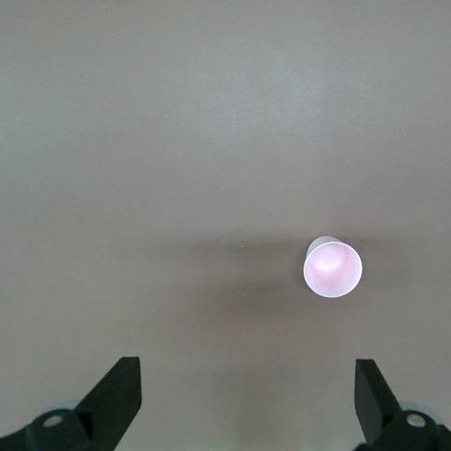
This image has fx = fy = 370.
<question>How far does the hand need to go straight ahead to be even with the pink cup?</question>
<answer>38.6 cm.</answer>
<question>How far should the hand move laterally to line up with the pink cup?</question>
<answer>It's 10.1 cm to the right.</answer>
